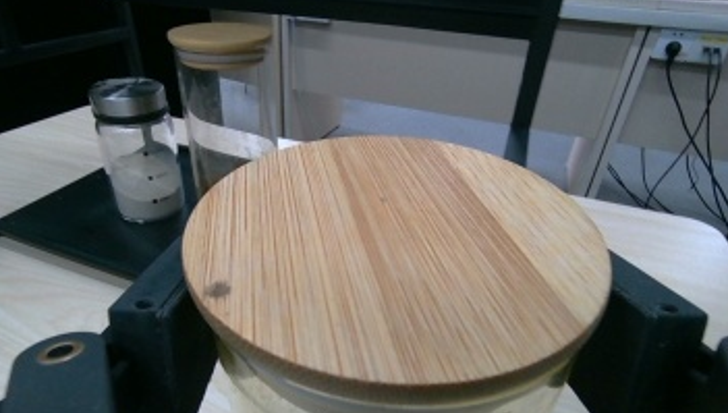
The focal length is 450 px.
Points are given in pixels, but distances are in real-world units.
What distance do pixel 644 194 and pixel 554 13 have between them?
1942 mm

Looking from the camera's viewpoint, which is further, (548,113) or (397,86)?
(397,86)

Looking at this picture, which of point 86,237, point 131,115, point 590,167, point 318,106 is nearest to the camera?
point 131,115

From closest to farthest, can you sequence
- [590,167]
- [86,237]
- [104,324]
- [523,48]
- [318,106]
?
[104,324], [86,237], [523,48], [590,167], [318,106]

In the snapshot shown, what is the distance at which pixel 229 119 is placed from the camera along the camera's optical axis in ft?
0.98

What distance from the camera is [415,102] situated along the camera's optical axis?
1.67 m

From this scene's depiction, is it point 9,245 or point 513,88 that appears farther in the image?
point 513,88

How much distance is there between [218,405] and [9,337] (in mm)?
149

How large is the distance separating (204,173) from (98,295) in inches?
4.51

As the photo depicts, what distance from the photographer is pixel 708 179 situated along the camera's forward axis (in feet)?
6.53

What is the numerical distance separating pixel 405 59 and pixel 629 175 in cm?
111.8

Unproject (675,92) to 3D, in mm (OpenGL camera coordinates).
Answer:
(912, 335, -1385)

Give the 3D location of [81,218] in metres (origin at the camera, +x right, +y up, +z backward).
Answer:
(-0.243, -0.011, -0.373)

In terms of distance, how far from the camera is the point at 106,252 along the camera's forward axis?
0.34 meters

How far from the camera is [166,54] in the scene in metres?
1.48

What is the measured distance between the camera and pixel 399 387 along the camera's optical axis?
0.05 meters

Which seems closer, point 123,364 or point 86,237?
point 123,364

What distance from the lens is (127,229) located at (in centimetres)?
36.5

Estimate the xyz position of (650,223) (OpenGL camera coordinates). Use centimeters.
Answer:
(27.4, -1.6, -44.7)

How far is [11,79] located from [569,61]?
157.9 cm

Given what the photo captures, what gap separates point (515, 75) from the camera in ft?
4.98

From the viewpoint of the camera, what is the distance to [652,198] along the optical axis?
1.84 m

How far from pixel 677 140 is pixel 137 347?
171.7 centimetres
